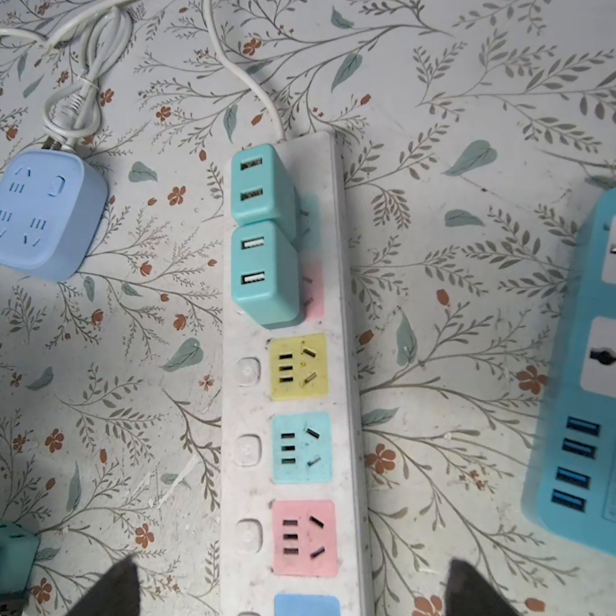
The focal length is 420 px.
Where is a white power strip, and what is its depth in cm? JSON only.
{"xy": [312, 609], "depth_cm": 20.6}
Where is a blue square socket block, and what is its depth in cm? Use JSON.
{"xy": [0, 552], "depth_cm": 28.6}
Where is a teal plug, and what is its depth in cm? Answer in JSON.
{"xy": [266, 274], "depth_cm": 20.5}
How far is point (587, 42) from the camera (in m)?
0.26
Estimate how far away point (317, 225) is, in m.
0.26
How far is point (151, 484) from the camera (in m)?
0.28
